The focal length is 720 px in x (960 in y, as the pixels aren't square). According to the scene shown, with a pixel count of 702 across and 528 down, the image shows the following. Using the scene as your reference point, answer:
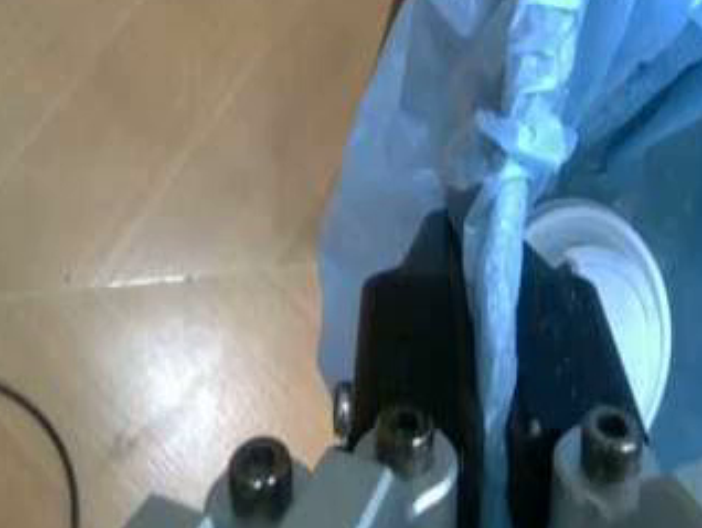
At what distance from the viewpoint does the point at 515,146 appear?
0.331 ft

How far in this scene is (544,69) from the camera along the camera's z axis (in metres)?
0.10

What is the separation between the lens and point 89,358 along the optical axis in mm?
816

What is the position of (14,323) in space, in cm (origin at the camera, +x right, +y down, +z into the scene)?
(-36.7, 4.9, 81.4)

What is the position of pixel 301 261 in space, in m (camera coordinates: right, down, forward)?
(-0.056, -0.002, 0.852)

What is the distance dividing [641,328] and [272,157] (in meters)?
0.66

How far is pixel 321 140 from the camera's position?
2.887 ft

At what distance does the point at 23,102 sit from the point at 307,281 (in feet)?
1.19

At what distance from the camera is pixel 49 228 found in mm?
833

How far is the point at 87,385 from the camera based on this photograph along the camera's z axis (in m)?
0.81

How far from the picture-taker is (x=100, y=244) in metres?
0.83

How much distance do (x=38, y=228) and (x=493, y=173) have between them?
0.82 meters

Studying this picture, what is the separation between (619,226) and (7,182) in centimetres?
76.3

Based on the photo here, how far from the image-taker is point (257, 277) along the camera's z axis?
0.85 m

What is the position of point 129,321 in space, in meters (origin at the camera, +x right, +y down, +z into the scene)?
(-0.247, 0.048, 0.826)

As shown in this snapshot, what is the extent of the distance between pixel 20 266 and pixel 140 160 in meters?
0.16

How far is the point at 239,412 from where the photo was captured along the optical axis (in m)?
0.82
